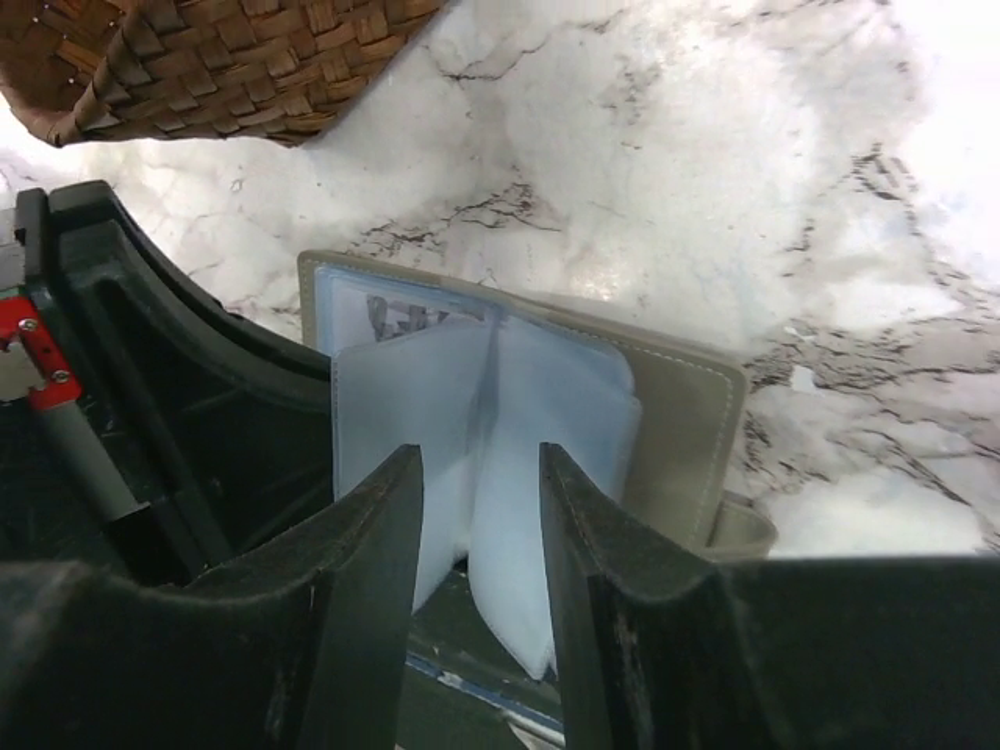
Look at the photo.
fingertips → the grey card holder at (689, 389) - 64 mm
